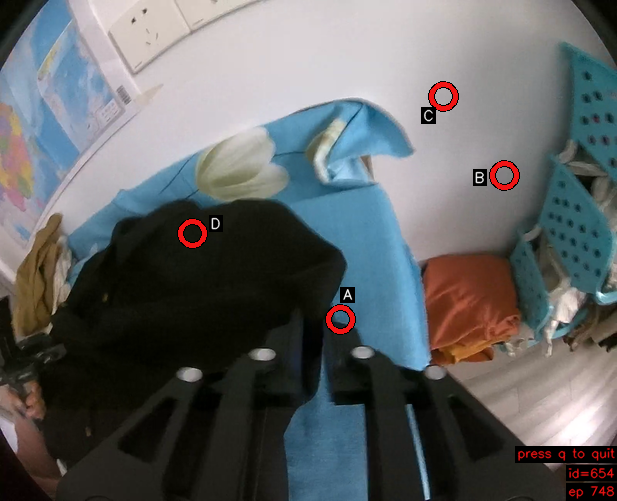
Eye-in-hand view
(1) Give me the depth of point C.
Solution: 178 mm
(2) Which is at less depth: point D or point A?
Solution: Point A
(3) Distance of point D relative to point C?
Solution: 281 mm
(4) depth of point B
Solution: 259 mm
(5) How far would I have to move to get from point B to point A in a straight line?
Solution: 344 mm
